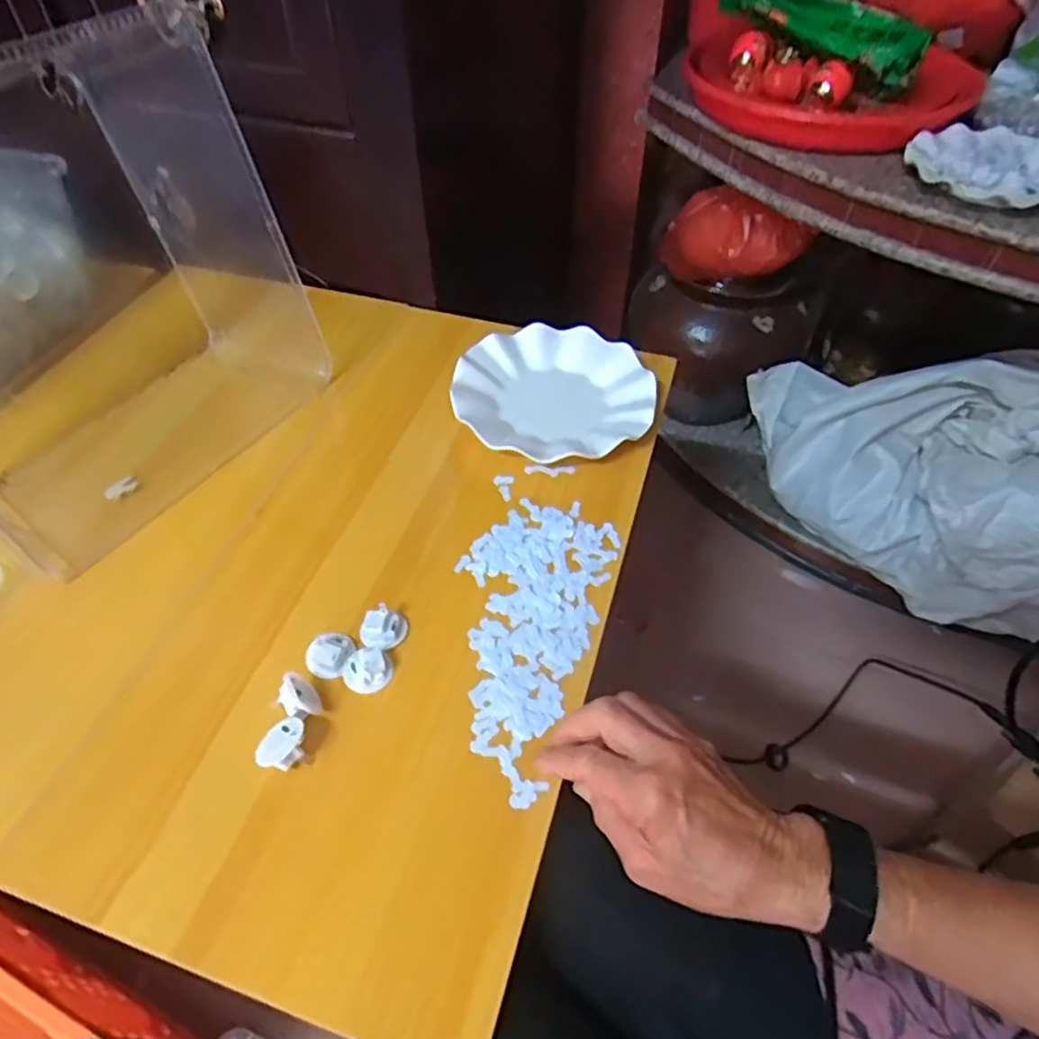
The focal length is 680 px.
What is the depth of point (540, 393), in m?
0.62
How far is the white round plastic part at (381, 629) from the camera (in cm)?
47.4
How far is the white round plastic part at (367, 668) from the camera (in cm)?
45.7
